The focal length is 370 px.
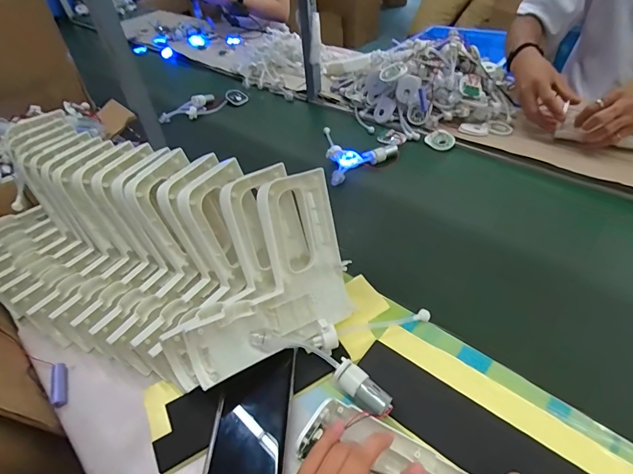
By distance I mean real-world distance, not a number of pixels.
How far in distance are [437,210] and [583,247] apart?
26.1 centimetres

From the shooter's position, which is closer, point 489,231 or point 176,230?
point 176,230

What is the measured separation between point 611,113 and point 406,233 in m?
0.41

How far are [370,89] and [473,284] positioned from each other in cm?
48.5

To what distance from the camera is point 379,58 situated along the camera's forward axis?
2.783 ft

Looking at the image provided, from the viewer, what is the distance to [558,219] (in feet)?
2.22

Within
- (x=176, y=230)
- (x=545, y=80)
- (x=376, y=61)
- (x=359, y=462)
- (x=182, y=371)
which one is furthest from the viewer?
(x=376, y=61)

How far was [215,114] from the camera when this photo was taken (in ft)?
3.14

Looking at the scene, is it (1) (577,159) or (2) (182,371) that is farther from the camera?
(1) (577,159)

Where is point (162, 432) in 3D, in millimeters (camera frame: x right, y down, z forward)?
(-157, 200, 375)

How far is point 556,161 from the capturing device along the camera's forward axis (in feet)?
2.30

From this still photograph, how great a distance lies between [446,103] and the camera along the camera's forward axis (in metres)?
0.79

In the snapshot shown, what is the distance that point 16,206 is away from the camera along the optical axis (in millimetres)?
586

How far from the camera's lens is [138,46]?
1.32 meters

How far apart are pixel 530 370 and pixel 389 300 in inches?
15.55

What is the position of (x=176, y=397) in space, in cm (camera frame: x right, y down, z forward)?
(-15.3, 17.5, 40.1)

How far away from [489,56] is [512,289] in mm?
1153

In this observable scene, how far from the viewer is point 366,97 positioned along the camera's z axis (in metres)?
0.87

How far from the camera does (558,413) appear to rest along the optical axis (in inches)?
14.24

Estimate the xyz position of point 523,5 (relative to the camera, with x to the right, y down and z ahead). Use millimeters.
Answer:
(506, -565, 899)

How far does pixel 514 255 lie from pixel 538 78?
350 millimetres

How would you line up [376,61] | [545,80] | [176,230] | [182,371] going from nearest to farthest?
1. [182,371]
2. [176,230]
3. [545,80]
4. [376,61]

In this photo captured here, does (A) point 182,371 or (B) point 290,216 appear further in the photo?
(B) point 290,216
